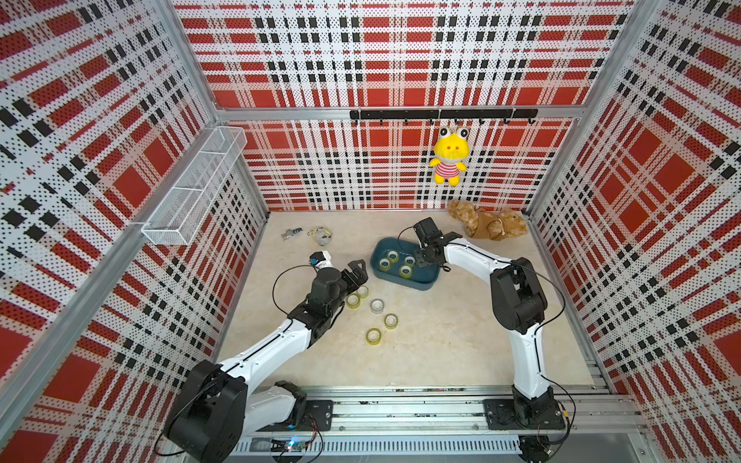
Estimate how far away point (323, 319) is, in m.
0.632
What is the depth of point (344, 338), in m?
0.892
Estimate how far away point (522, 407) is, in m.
0.654
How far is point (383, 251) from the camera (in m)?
1.083
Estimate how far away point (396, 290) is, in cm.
100.1
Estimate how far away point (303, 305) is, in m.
0.668
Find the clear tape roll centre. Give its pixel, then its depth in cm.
(377, 305), 95.3 cm
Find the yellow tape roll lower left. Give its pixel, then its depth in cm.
(373, 337), 89.0 cm
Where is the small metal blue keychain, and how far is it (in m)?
(289, 233), 1.145 m
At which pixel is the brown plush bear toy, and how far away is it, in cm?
(477, 224), 107.9 cm
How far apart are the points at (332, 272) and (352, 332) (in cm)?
32.3
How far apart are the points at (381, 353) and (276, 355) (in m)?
0.418
